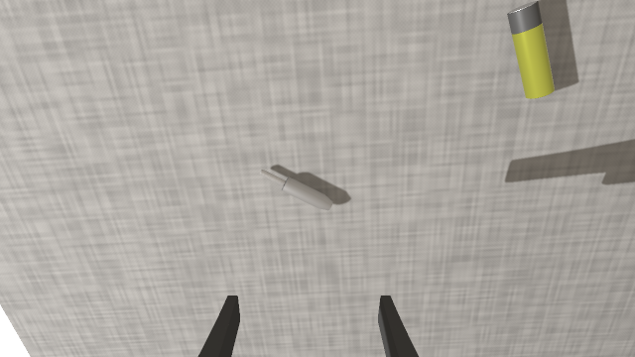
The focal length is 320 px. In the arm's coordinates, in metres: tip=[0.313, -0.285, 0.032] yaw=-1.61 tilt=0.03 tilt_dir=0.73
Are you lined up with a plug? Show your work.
Plug: at (301, 191)
Where the gripper would land: (313, 206)
Error right in the picture ≈ -0.009 m
Error up in the picture ≈ 0.016 m
Picture right, in the arm's axes = (cos(yaw), sin(yaw)) = (cos(-1.61), sin(-1.61)) = (-0.039, -0.999)
Picture up, in the arm's axes = (-sin(yaw), cos(yaw)) = (0.999, -0.039)
Move = error right × picture right + error up × picture up = -0.009 × (-0.039, -0.999) + 0.016 × (0.999, -0.039) = (0.016, 0.008) m
Goal = tip + move = (0.313, -0.285) + (0.016, 0.008) = (0.329, -0.277) m
Length of the move = √(0.016² + 0.008²) = 0.018 m
Lined up (within 0.02 m)? 0.018 < 0.02, so yes
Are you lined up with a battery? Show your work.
Battery: at (531, 50)
Where the gripper would land: (313, 206)
Error right in the picture ≈ 0.117 m
Error up in the picture ≈ 0.105 m
Picture right, in the arm's axes = (cos(yaw), sin(yaw)) = (cos(-1.61), sin(-1.61)) = (-0.039, -0.999)
Picture up, in the arm's axes = (-sin(yaw), cos(yaw)) = (0.999, -0.039)
Move = error right × picture right + error up × picture up = 0.117 × (-0.039, -0.999) + 0.105 × (0.999, -0.039) = (0.100, -0.121) m
Goal = tip + move = (0.313, -0.285) + (0.100, -0.121) = (0.413, -0.406) m
Length of the move = √(0.100² + (-0.121)²) = 0.157 m
Lined up (within 0.02 m)? 0.157 ≥ 0.02, so no
